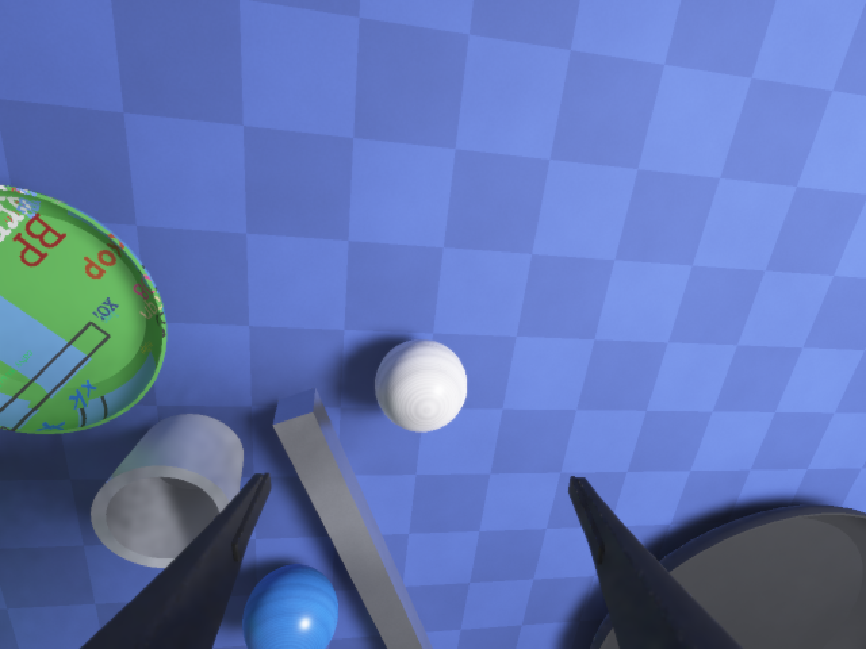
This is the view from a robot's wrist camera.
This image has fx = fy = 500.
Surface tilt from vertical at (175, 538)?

4 degrees

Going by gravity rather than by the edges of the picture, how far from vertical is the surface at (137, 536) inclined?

4 degrees

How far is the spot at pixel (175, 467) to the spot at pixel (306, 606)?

9.2 cm

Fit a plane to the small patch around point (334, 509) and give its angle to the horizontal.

0 degrees

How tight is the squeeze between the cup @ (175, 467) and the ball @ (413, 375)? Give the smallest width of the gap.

6.3 cm

